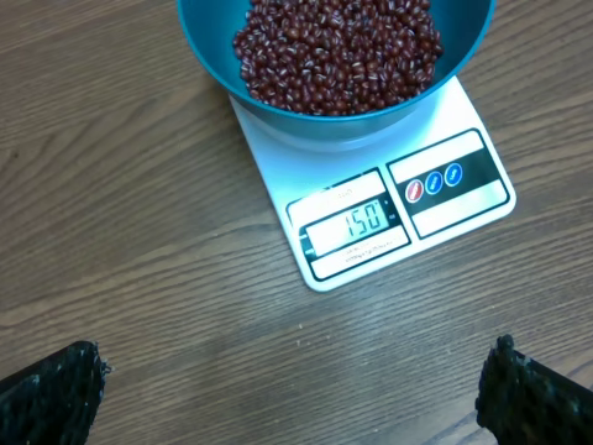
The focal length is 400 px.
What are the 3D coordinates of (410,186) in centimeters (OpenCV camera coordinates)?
(7.6, -2.4, 26.7)

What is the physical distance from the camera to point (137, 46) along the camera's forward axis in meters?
0.328

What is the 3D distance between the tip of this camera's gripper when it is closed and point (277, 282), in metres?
0.183

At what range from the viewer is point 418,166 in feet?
0.881

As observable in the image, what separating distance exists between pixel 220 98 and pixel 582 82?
273 mm

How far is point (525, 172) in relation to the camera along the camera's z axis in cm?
28.4

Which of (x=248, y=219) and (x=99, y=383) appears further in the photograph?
(x=248, y=219)

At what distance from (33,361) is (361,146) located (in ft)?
0.884

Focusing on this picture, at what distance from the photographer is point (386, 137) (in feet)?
0.891

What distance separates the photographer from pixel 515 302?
26.5 cm

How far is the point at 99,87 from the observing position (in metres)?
0.322

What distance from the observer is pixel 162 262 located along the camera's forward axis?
0.286 m

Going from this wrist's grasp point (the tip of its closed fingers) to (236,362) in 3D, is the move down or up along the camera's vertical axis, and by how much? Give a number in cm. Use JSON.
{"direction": "down", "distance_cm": 6.0}

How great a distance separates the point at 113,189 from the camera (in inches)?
11.86

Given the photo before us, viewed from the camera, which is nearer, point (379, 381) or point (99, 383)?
point (99, 383)

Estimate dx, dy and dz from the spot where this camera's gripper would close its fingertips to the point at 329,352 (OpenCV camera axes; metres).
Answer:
(0.022, 0.052, 0.170)

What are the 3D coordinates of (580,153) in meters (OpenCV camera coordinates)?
(0.203, -0.049, 0.284)

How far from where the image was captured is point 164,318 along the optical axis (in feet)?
0.910

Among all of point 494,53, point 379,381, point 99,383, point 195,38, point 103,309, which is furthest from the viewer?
point 494,53

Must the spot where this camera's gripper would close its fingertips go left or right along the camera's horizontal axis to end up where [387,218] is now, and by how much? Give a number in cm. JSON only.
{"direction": "right", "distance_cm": 6.1}

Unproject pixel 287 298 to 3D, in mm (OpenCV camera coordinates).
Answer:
(-6, 52, 275)

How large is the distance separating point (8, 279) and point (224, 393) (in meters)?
0.180

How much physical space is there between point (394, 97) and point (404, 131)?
0.133 feet

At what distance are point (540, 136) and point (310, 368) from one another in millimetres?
232

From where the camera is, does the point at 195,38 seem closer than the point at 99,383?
No

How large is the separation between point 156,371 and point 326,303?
12.4 cm

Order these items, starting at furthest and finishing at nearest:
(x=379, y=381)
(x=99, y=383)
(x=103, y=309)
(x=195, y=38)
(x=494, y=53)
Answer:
(x=494, y=53), (x=103, y=309), (x=379, y=381), (x=195, y=38), (x=99, y=383)
